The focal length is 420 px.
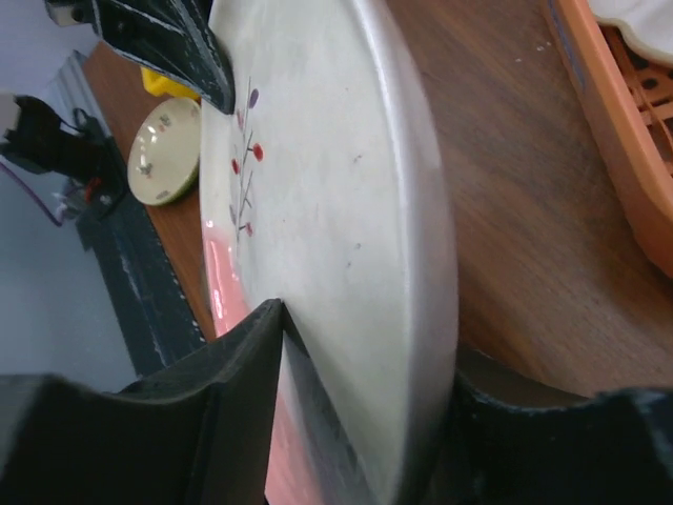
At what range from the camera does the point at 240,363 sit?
0.089m

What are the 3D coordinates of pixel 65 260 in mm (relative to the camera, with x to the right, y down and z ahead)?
(-436, 2, 639)

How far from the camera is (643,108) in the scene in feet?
0.974

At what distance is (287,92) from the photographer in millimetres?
132

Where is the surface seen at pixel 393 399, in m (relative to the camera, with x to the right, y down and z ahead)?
(0.010, 0.028, 0.081)

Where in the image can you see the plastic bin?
(620, 157)

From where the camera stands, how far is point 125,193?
0.605m

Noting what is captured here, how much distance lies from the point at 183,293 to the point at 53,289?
0.290 m

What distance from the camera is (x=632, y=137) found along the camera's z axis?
0.167 metres

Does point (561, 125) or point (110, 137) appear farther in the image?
point (110, 137)

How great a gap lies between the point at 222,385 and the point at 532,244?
31.2 centimetres

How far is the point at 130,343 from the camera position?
0.529m

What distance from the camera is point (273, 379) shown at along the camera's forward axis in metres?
0.126

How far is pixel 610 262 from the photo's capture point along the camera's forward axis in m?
0.304

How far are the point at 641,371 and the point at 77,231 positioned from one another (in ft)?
2.397

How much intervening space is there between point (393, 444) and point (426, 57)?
1.361 feet

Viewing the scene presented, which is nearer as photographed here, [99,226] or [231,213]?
[231,213]

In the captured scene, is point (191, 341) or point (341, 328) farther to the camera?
point (191, 341)
